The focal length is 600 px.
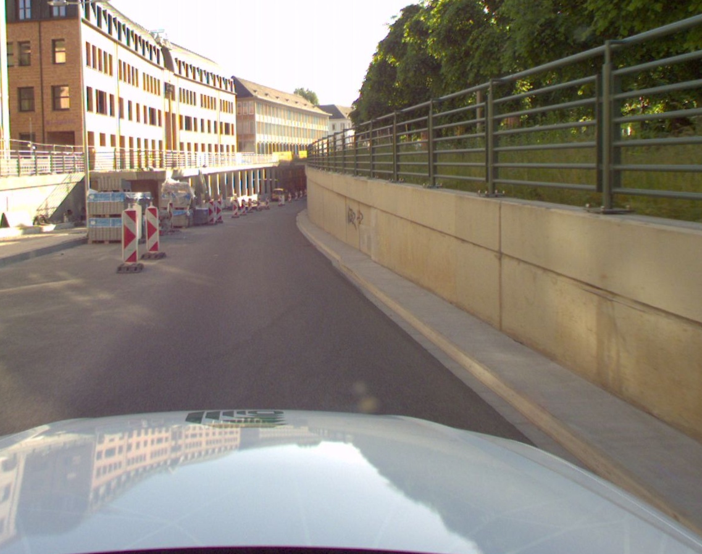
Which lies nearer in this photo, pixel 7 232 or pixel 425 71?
pixel 7 232

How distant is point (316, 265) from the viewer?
39.7 feet

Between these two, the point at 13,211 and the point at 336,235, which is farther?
the point at 13,211

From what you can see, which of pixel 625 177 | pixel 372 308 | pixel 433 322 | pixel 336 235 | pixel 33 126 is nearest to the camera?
pixel 625 177

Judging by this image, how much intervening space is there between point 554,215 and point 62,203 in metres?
30.9

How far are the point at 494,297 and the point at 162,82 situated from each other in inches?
2826

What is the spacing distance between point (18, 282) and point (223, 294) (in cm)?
390

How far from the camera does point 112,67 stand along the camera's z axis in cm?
5156

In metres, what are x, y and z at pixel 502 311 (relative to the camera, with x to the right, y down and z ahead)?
(1.37, 0.29, 6.23)

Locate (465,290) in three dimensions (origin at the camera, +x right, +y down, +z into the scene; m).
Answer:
(1.19, 0.11, 7.14)

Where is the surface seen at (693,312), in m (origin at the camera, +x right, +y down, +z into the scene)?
(1.81, 0.15, 3.80)

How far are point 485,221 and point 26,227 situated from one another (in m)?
24.4

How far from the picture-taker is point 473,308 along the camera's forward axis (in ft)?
22.9

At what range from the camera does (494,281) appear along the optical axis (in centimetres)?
632

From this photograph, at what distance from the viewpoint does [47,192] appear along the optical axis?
2834cm

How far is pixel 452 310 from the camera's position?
23.7 ft

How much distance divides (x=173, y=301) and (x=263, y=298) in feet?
4.11

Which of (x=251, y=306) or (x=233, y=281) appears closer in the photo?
(x=251, y=306)

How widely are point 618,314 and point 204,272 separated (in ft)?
26.2

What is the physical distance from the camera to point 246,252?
15.0 meters

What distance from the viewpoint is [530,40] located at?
52.0 ft

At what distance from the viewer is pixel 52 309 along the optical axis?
727cm

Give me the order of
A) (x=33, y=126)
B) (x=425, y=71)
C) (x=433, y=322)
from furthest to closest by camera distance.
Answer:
1. (x=33, y=126)
2. (x=425, y=71)
3. (x=433, y=322)
